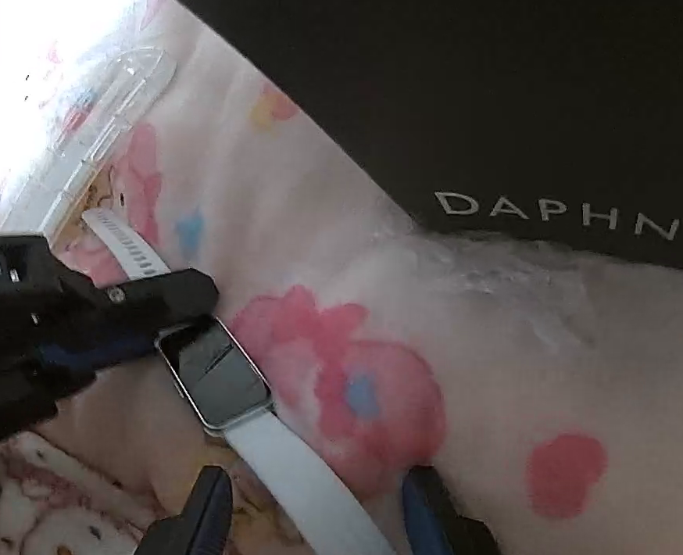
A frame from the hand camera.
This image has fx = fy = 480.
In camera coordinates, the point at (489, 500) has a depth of 3.9 inches.
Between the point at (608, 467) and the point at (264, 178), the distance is 5.0 inches.
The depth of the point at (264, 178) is 6.0 inches.
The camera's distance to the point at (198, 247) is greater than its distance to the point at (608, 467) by 2.8 inches.
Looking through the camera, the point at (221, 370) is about 5.4 inches away.
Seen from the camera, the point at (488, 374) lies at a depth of 4.2 inches.
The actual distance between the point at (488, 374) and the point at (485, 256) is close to 1.2 inches.
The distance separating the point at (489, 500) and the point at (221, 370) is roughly 3.3 inches.
